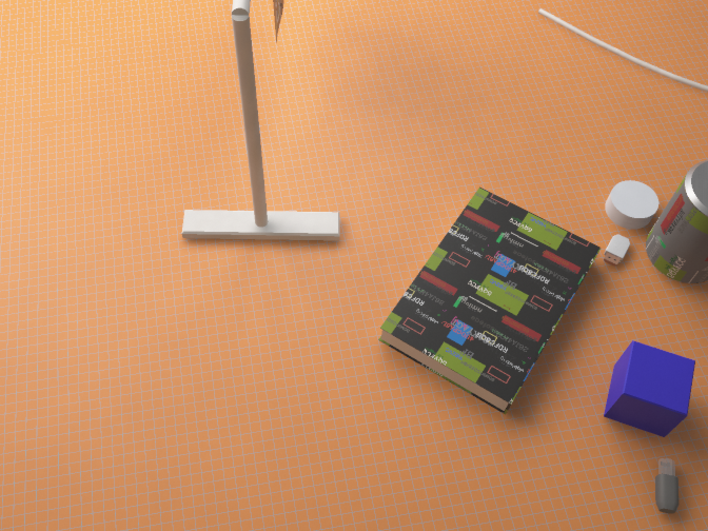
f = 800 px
Now find how far the spot at (x=588, y=241) is from the can at (x=706, y=220).
(A) 480 millimetres
(B) 112 millimetres
(C) 232 millimetres
(D) 995 millimetres
(B) 112 millimetres
Looking at this photo, what's the depth of the plug at (x=616, y=250)?
(A) 816 millimetres
(B) 187 millimetres
(C) 1706 millimetres
(D) 390 millimetres
(A) 816 millimetres
The can at (x=706, y=220) — depth?
(A) 1258 millimetres
(B) 725 millimetres
(C) 2182 millimetres
(D) 3785 millimetres
(B) 725 millimetres
I want to know how far the book at (x=489, y=298) is from the camera.
(A) 760 millimetres
(B) 398 millimetres
(C) 208 millimetres
(D) 1452 millimetres
(A) 760 millimetres
How far away from the viewer does the spot at (x=596, y=250) sit?
(A) 794 millimetres
(B) 1567 millimetres
(C) 3091 millimetres
(D) 6097 millimetres
(A) 794 millimetres
